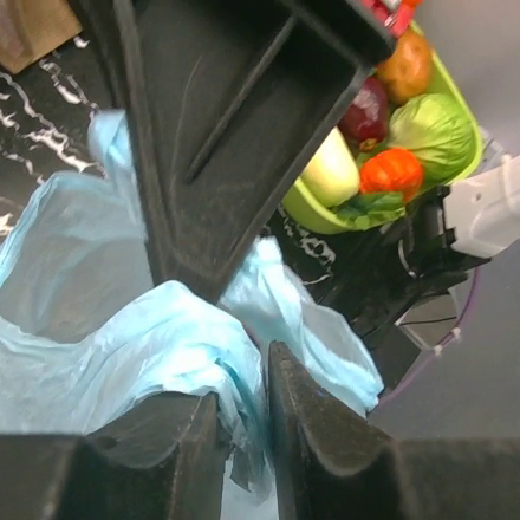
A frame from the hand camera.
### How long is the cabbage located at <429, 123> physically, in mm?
100 millimetres

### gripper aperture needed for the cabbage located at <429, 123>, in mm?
71 millimetres

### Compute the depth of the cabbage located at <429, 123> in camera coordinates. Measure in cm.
57 centimetres

